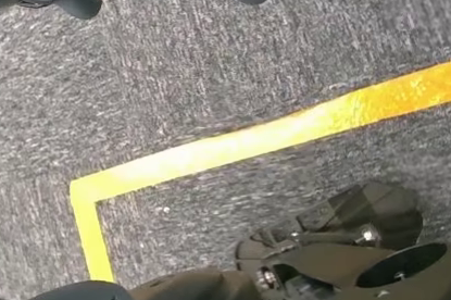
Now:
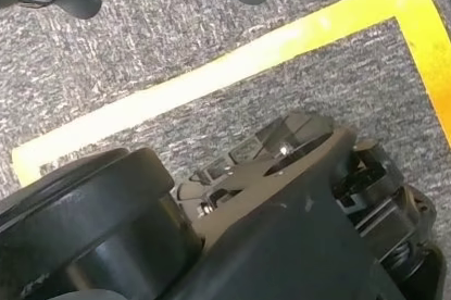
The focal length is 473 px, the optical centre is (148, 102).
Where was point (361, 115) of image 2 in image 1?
out of view
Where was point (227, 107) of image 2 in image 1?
[299, 165]
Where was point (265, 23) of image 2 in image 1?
[348, 81]
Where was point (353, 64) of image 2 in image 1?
[447, 136]
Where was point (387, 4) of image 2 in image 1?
out of view
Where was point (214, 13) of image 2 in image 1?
[293, 65]
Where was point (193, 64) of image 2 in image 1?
[266, 116]
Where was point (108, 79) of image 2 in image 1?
[174, 122]
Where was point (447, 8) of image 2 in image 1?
out of view
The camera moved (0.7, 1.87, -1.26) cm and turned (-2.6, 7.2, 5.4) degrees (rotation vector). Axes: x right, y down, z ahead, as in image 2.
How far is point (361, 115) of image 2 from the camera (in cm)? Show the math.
Match in image 1: out of view, so can't triangulate
Depth ≈ 34.3 cm
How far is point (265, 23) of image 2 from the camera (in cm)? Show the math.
Match in image 1: (348, 81)
Lens distortion: small
Corrected for the turn = (348, 81) rotated by (2.6, -7.2, -5.4) degrees = (278, 46)
Parallax in y = 46 - 23 = 23 px
Pixels from centre = 46 - 102 = -56 px
Depth = (focal length × move down - pixels from centre × move ahead) / parallax = (473 × 1.87 - (-56) × (-1.26)) / 23 = (884.51 - 70.56) / 23 = 813.95 / 23 = 35.4 cm
